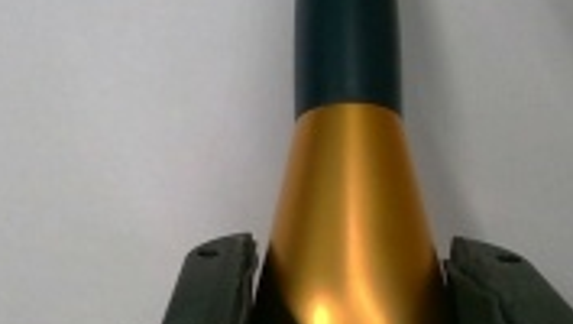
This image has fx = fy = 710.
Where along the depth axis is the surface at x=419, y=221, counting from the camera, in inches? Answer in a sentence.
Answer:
The z-distance from the camera to the surface at x=419, y=221 is 3.4 in.
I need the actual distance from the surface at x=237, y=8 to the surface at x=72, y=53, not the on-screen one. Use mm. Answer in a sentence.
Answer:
The vector from the surface at x=237, y=8 to the surface at x=72, y=53 has a length of 32 mm.
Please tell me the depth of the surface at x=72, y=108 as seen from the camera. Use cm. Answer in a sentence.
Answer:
In this image, the depth of the surface at x=72, y=108 is roughly 13.0 cm.
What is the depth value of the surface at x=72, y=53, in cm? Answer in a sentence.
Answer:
The distance between the lens and the surface at x=72, y=53 is 13.2 cm.
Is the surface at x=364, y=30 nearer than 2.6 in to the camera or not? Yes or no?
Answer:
No
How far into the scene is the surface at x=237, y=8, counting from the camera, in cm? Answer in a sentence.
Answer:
The distance from the camera to the surface at x=237, y=8 is 13.3 cm.
